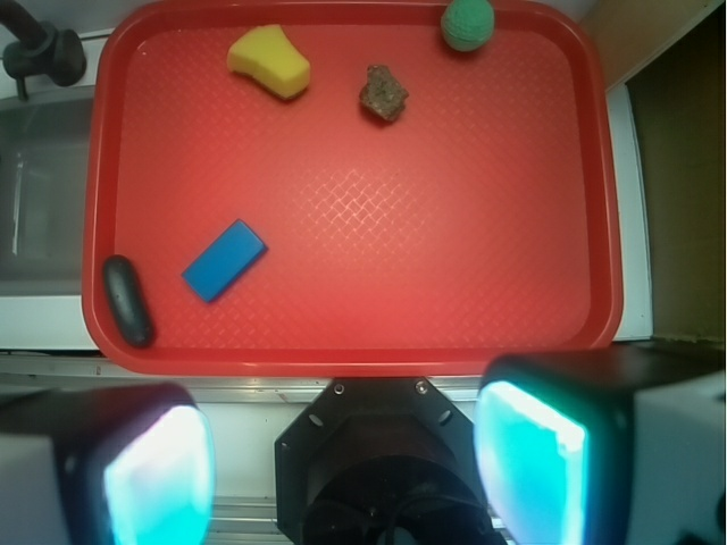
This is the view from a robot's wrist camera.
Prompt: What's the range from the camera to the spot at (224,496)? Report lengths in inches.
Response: 11.8 inches, roughly.

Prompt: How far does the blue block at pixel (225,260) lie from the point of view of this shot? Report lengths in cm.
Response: It's roughly 30.1 centimeters from the lens.

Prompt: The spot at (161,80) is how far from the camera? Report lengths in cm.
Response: The spot at (161,80) sits about 32.3 centimeters away.

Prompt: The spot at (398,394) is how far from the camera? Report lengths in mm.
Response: Its depth is about 290 millimeters.

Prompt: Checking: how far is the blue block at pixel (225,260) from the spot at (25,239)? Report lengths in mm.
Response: I get 202 millimeters.

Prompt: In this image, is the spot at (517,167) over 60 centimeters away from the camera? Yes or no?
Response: No.

